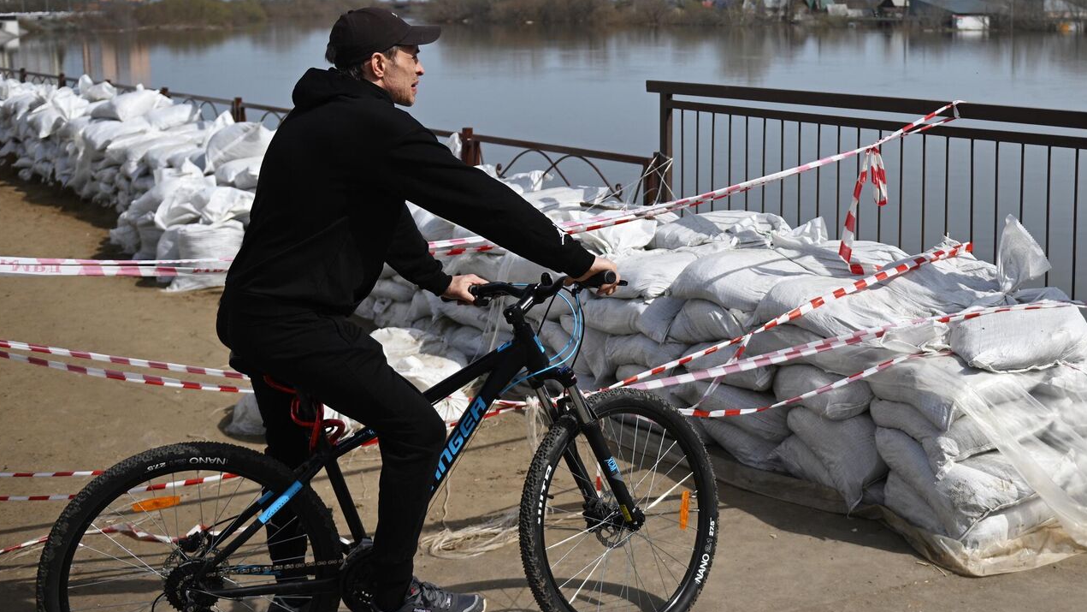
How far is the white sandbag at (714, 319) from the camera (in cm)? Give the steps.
Edges: (675, 315), (743, 334)
Actual span: about 27.0 cm
Span in the image = sqrt((743 - 675)^2 + (334 - 315)^2) = 71 px
Focal length: about 1260 px
Distance = focal length * actual span / span in the image = 1260 * 27.0 / 71 = 479.2 cm
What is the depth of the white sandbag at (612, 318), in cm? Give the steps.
Edges: (585, 303), (645, 308)
Actual span: about 25.3 cm
Span in the image = sqrt((645 - 585)^2 + (308 - 303)^2) = 60 px
Distance = focal length * actual span / span in the image = 1260 * 25.3 / 60 = 531.3 cm
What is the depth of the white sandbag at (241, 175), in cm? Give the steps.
Edges: (213, 173), (259, 172)
Actual span: about 34.7 cm
Span in the image = sqrt((259 - 213)^2 + (173 - 172)^2) = 46 px
Distance = focal length * actual span / span in the image = 1260 * 34.7 / 46 = 950.5 cm
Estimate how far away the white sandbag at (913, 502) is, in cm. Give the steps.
Edges: (886, 481), (947, 534)
Actual span: about 26.1 cm
Span in the image = sqrt((947 - 886)^2 + (534 - 481)^2) = 81 px
Distance = focal length * actual span / span in the image = 1260 * 26.1 / 81 = 406.0 cm
